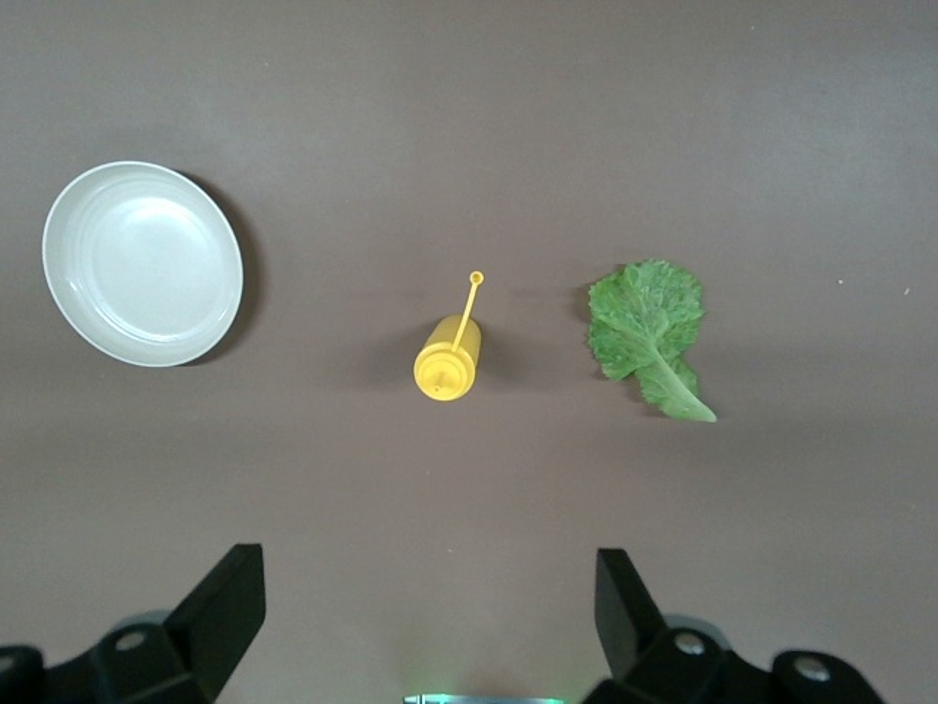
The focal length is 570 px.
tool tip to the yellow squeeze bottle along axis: 11 inches
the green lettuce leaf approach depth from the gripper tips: 15 inches
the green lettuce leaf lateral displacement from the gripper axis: right: 7 inches
